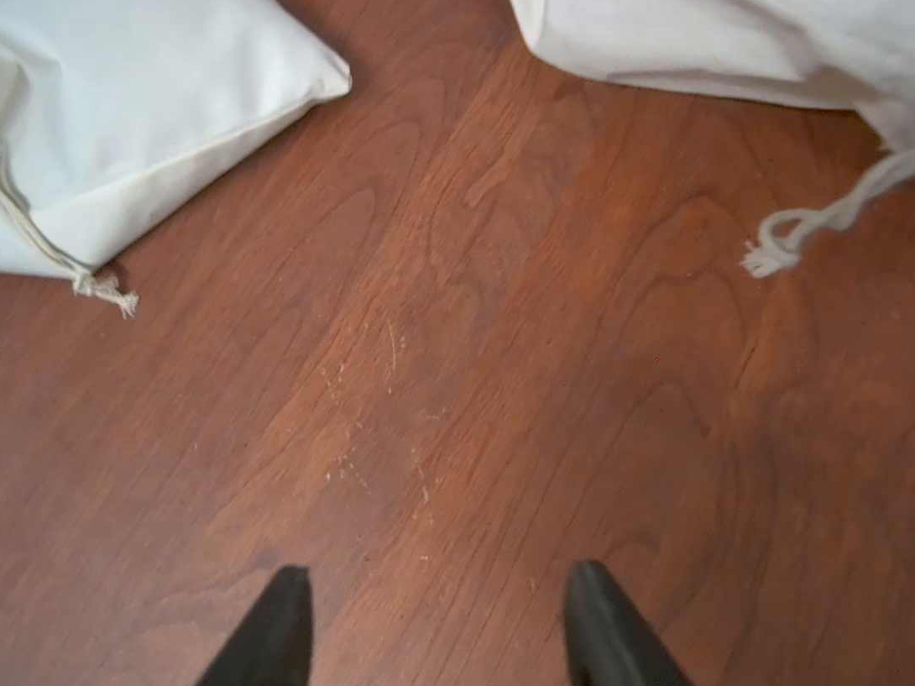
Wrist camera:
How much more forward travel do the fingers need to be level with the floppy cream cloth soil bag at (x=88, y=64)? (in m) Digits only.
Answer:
0.187
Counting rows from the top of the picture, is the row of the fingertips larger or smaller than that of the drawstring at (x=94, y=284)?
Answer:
larger
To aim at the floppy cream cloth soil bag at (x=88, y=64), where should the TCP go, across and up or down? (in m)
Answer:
left: 0.152, then up: 0.057
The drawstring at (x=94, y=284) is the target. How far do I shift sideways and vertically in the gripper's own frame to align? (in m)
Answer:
left: 0.161, then down: 0.030
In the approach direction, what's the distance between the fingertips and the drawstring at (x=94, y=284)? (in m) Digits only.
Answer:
0.166
